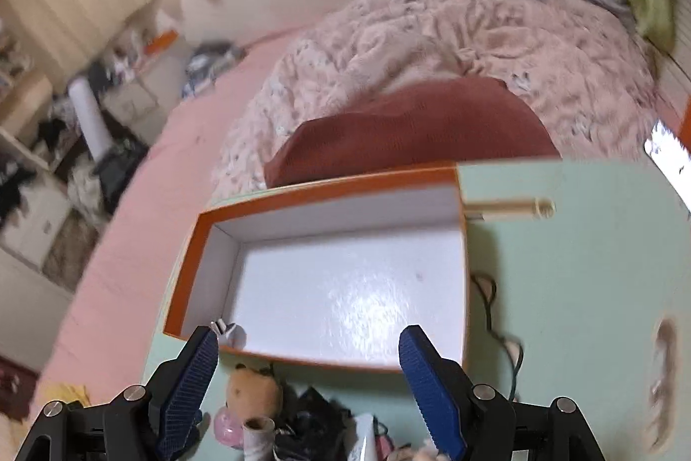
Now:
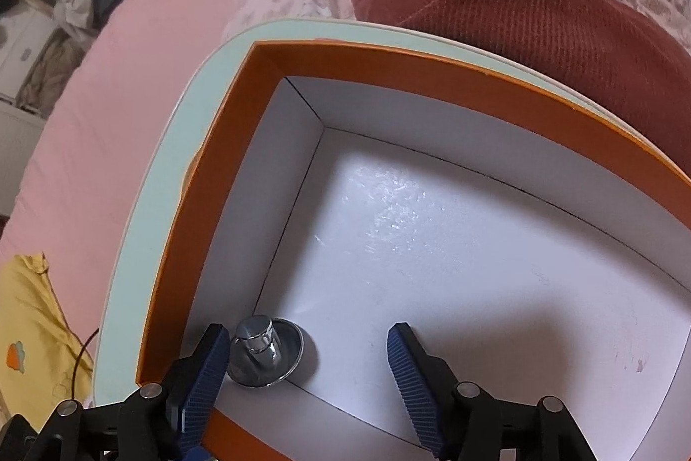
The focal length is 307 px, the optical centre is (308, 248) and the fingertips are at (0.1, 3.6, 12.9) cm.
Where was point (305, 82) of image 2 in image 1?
[224, 224]
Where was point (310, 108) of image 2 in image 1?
[229, 236]
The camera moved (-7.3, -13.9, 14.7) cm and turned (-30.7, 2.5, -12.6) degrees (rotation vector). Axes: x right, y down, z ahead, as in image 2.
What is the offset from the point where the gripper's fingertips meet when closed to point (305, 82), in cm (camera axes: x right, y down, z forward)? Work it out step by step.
In image 1: (224, 224)
Lens distortion: noticeable, but triangulation still works here
Corrected for the turn = (224, 224) rotated by (30.7, -2.5, 12.6) degrees = (218, 4)
Disparity in x = 218 − 305 = -87 px
Pixels from centre = 218 − 308 = -90 px
Depth = (focal length × move right − pixels from centre × move ahead) / disparity = (307 × (-7.3) − (-90) × 14.7) / (-87) = (-2241.1 − (-1323)) / (-87) = -918.1 / (-87) = 10.6 cm
Right of the camera ≈ -0.1 cm
Down from the camera ≈ -6.4 cm
From the fingertips = (right, down, depth) − fingertips = (-0.1, -6.4, 10.6) − (0.1, 3.6, 12.9) = (-0.2, -10.0, -2.3) cm
Between the fingers? no
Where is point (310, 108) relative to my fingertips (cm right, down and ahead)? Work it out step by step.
In image 1: (229, 236)
Lens distortion: too large to triangulate
Depth ≈ 13.3 cm
Right of the camera ≈ 0.1 cm
Down from the camera ≈ -6.6 cm
From the fingertips = (right, down, depth) − fingertips = (0.1, -6.6, 13.3) − (0.1, 3.6, 12.9) = (0.0, -10.2, 0.4) cm
Between the fingers? no
